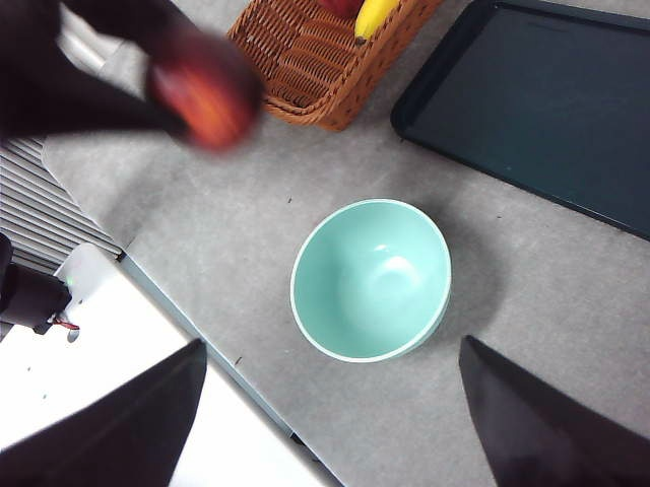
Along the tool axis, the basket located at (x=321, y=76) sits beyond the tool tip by 410 millimeters.
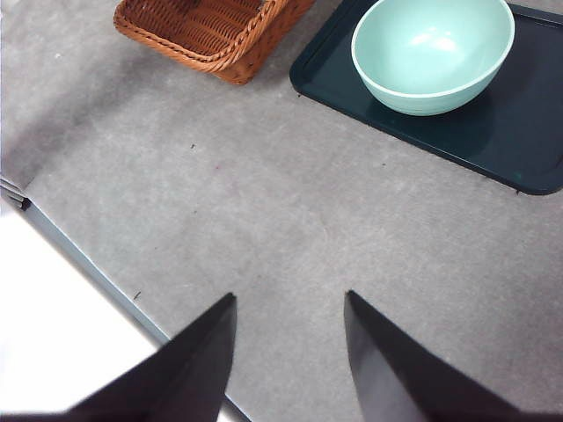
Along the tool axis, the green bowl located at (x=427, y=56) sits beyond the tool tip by 286 millimeters.
